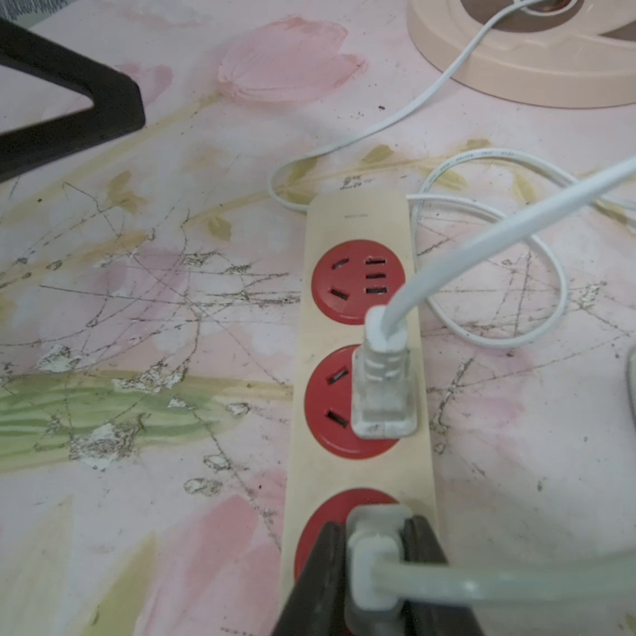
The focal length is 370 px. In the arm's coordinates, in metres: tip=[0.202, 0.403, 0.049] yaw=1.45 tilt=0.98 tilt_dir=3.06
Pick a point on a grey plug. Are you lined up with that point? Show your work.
Grey plug: at (374, 582)
Spot straight below the gripper: (371, 539)
Error right in the image ~ 0.002 m
Error up in the image ~ -0.008 m
Image right, in the arm's axes = (cos(yaw), sin(yaw)) = (cos(1.45), sin(1.45)) = (0.121, 0.993)
Image up, in the arm's axes = (-sin(yaw), cos(yaw)) = (-0.993, 0.121)
Move = error right * image right + error up * image up = 0.002 * (0.121, 0.993) + (-0.008) * (-0.993, 0.121) = (0.008, 0.001) m
New position = tip + move = (0.202, 0.403) + (0.008, 0.001) = (0.210, 0.404) m
Distance to move = sqrt(0.008**2 + 0.001**2) = 0.008 m
Lined up (within 0.02 m)? 0.008 < 0.02, so yes
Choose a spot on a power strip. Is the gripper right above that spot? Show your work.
Power strip: at (358, 223)
Spot straight below the gripper: (371, 539)
Error right in the image ~ -0.007 m
Error up in the image ~ 0.113 m
Image right, in the arm's axes = (cos(yaw), sin(yaw)) = (cos(1.45), sin(1.45)) = (0.121, 0.993)
Image up, in the arm's axes = (-sin(yaw), cos(yaw)) = (-0.993, 0.121)
Move = error right * image right + error up * image up = -0.007 * (0.121, 0.993) + 0.113 * (-0.993, 0.121) = (-0.113, 0.007) m
New position = tip + move = (0.202, 0.403) + (-0.113, 0.007) = (0.089, 0.410) m
Distance to move = sqrt((-0.113)**2 + 0.007**2) = 0.113 m
Lined up (within 0.02 m)? 0.113 >= 0.02, so no
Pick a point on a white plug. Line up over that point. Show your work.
White plug: at (383, 381)
Spot straight below the gripper: (371, 539)
Error right in the image ~ 0.004 m
Error up in the image ~ 0.033 m
Image right, in the arm's axes = (cos(yaw), sin(yaw)) = (cos(1.45), sin(1.45)) = (0.121, 0.993)
Image up, in the arm's axes = (-sin(yaw), cos(yaw)) = (-0.993, 0.121)
Move = error right * image right + error up * image up = 0.004 * (0.121, 0.993) + 0.033 * (-0.993, 0.121) = (-0.032, 0.008) m
New position = tip + move = (0.202, 0.403) + (-0.032, 0.008) = (0.170, 0.411) m
Distance to move = sqrt((-0.032)**2 + 0.008**2) = 0.033 m
Lined up already (within 0.02 m)? 0.033 >= 0.02, so no
